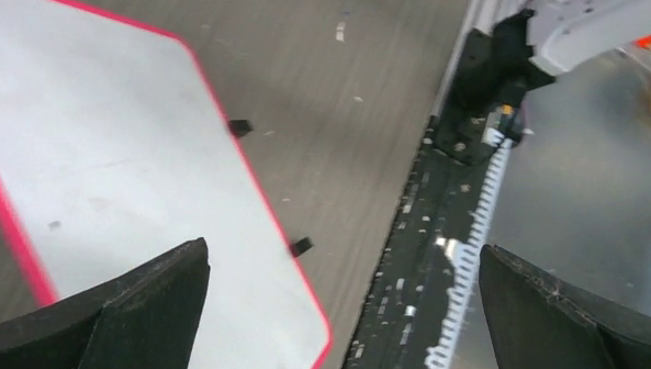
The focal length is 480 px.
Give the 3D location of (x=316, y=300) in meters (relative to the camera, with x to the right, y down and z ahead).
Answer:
(-0.009, 0.122, 0.498)

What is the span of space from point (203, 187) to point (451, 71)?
0.405 m

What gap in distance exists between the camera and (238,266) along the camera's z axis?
0.394 metres

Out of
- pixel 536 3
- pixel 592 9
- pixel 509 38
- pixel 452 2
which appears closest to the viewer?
pixel 592 9

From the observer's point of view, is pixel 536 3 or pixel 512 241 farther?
pixel 536 3

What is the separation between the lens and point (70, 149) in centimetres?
29.0

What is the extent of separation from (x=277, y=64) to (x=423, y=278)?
0.308 meters

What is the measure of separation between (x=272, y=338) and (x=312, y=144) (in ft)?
0.789

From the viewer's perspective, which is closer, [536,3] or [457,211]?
[457,211]

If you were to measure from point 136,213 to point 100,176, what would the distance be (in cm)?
3.2

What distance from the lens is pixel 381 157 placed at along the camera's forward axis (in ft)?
1.917

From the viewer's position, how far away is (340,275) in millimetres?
535

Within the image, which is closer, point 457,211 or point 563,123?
point 457,211

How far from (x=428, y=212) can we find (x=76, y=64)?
41.3 centimetres

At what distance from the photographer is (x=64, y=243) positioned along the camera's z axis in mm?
255

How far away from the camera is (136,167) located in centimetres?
33.7

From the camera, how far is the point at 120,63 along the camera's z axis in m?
0.378

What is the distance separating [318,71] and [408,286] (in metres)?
0.279

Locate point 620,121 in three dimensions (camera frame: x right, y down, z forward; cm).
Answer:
(48.8, -10.5, 75.7)

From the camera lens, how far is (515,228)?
0.633 m

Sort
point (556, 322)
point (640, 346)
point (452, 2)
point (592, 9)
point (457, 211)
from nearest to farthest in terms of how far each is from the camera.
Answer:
point (640, 346)
point (556, 322)
point (592, 9)
point (457, 211)
point (452, 2)

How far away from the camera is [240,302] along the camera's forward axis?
0.374 meters

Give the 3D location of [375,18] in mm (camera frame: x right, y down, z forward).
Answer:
(67, -218, 624)
